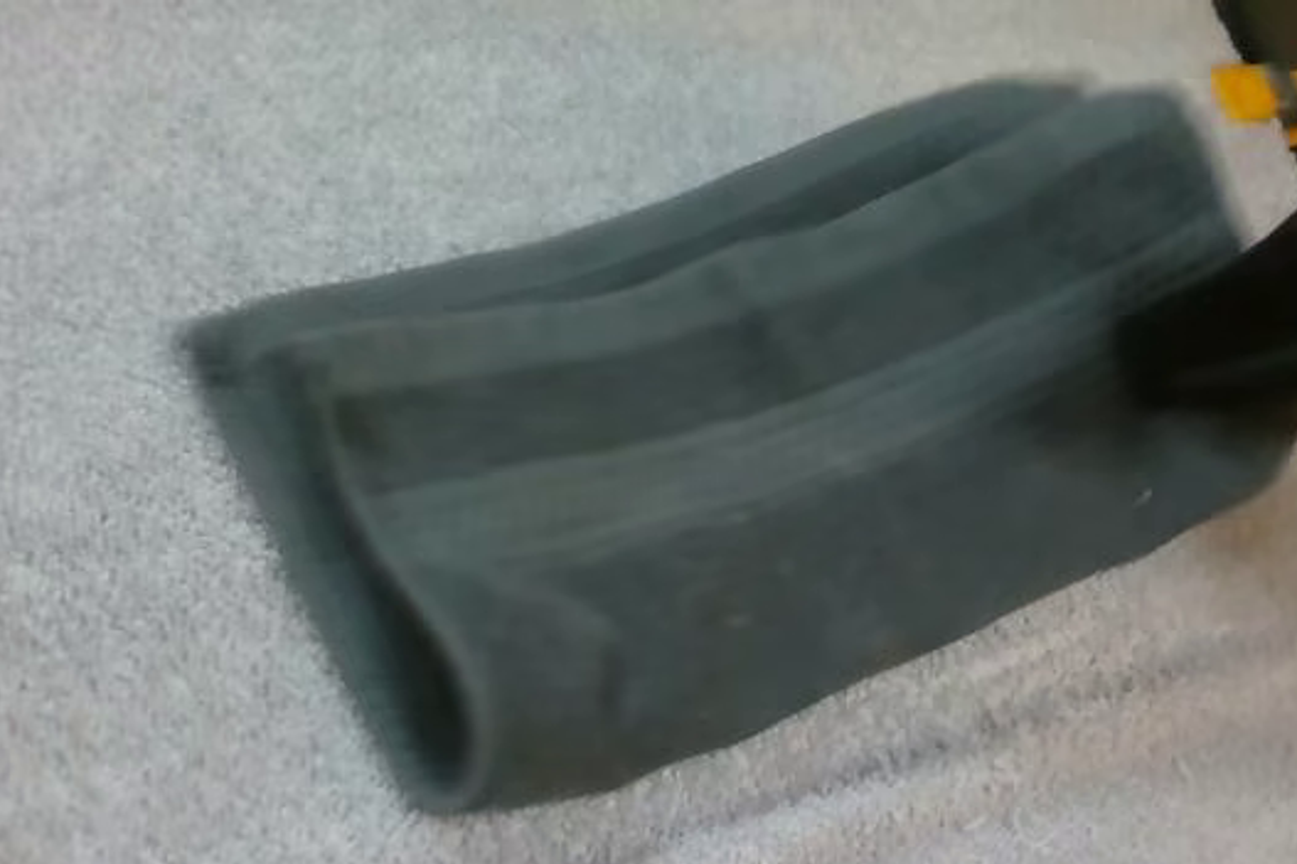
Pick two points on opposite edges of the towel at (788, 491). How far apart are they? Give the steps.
True size ~ 12.9 cm
Endpoints: (679, 194), (858, 679)
Size in pixels = sqrt((858 - 679)**2 + (679 - 194)**2) = 517 px
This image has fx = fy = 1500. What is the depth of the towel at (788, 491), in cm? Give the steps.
Distance from the camera = focal length * true size / size in pixels = 1500 * 12.9 / 517 = 37.4 cm
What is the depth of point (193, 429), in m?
0.288
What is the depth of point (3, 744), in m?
0.252
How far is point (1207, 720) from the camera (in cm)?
41.6
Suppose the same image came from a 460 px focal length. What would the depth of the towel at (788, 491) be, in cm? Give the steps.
Distance from the camera = focal length * true size / size in pixels = 460 * 12.9 / 517 = 11.5 cm
